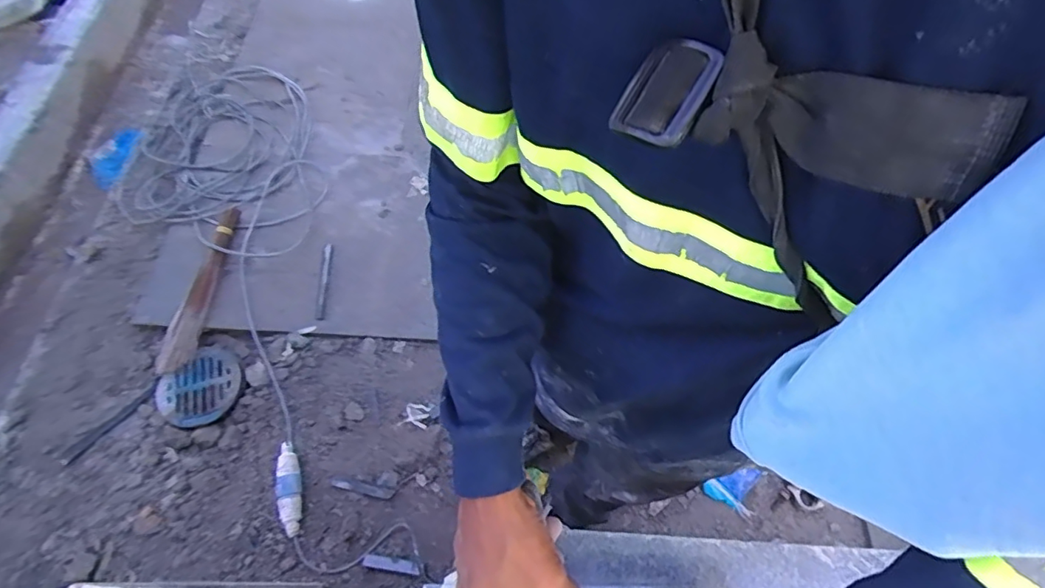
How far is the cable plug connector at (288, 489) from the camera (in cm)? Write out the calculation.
Opposite edges: (287, 441), (290, 538)
Actual size ≈ 21.1 cm
Apparent size = √((290 − 287)² + (538 − 441)²) = 97 px
Focal length ≈ 550 px
Depth = focal length × actual size ÷ apparent size = 550 × 21.1 ÷ 97 = 119.6 cm
